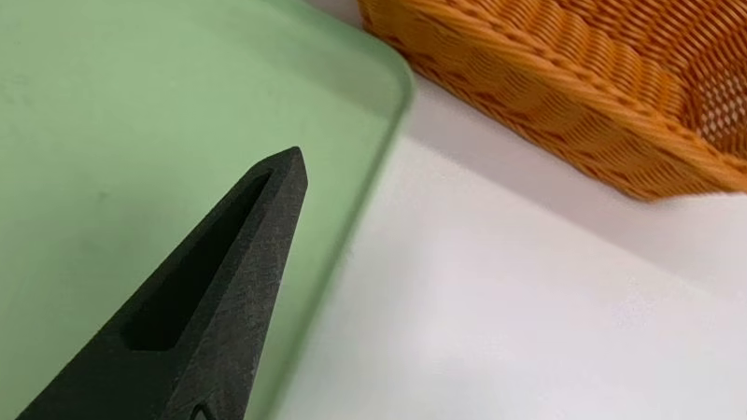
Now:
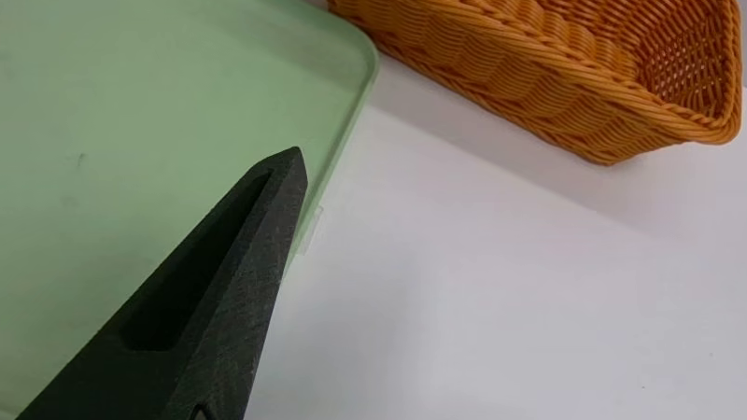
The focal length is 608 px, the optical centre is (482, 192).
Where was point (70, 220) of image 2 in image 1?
[91, 266]
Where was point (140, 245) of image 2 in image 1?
hidden
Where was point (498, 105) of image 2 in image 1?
[537, 136]
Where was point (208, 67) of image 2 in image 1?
[237, 92]
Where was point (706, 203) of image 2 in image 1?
out of view
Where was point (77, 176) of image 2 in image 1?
[99, 216]
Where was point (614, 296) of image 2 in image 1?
[650, 348]
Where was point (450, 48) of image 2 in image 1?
[492, 78]
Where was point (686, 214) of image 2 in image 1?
[727, 255]
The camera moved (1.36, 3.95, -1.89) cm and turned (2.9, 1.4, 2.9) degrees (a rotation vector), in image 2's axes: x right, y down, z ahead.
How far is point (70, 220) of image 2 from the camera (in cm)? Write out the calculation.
Same point in image 1: (91, 266)
Lens distortion: small
With the camera's turn undone = (91, 266) rotated by (-2.9, -1.4, -2.9) degrees = (71, 320)
Parallax in y = 320 - 220 = 100 px
Pixels from centre = 320 - 192 = 128 px
Depth = (focal length · move down - pixels from centre · move ahead) / parallax = (608 · 3.95 - 128 · (-1.89)) / 100 = (2401.6 - (-241.92)) / 100 = 2643.52 / 100 = 26.4 cm
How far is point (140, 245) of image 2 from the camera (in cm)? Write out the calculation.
Same point in image 1: hidden, so can't triangulate
Depth ≈ 27.1 cm
